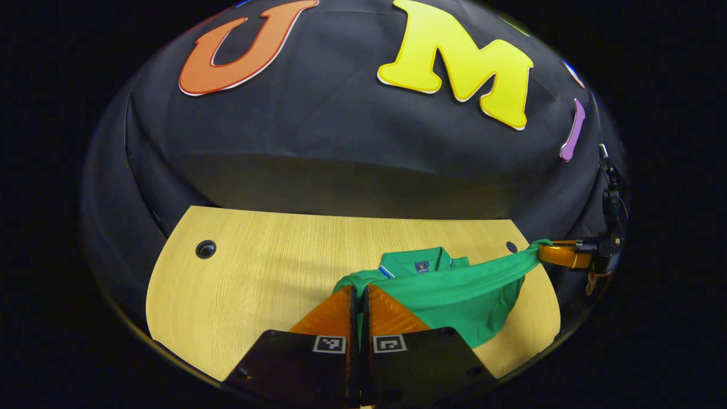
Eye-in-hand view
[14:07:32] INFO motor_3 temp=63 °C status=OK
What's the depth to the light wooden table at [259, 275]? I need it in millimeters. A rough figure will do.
300
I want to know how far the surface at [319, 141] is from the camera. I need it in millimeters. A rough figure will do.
294
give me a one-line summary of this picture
A wide fisheye wrist view shows two grippers with orange fingers handling a green collared shirt on a light wood table, with colorful letters on a dark backdrop behind.
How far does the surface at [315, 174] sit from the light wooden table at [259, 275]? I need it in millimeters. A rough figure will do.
254
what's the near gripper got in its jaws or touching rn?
It's at the edge of a green collared garment and looks to be gripping it.
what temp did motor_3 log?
motor_3 logged 63 °C.
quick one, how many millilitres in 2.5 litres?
2.5 litres is 2500 millilitres.
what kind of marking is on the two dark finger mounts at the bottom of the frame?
Black and white square fiducial-style tags
